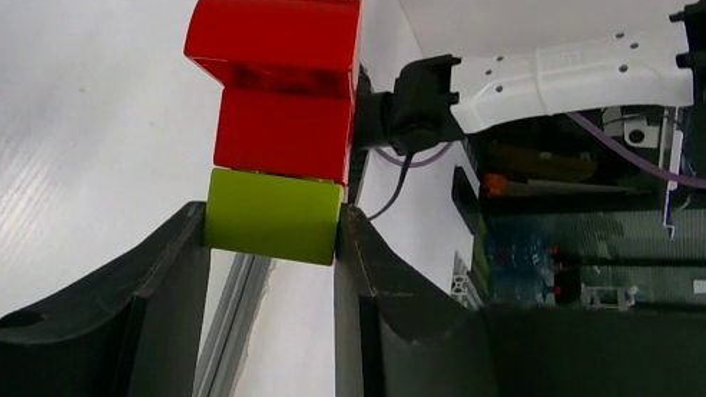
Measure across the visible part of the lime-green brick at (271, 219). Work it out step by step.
True size ≈ 1.9 cm
Edge pixels: (267, 255), (278, 177)
Size in the image = √((278 - 267)² + (255 - 177)²) = 79 px
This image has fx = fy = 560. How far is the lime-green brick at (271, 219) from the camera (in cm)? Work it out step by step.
Depth = focal length · true size / size in the image = 560 · 1.9 / 79 = 13.5 cm
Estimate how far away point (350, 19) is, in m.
0.117
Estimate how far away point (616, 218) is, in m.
3.968
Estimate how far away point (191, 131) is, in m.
0.452
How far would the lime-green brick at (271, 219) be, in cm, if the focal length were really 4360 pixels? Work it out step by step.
Depth = focal length · true size / size in the image = 4360 · 1.9 / 79 = 104.9 cm
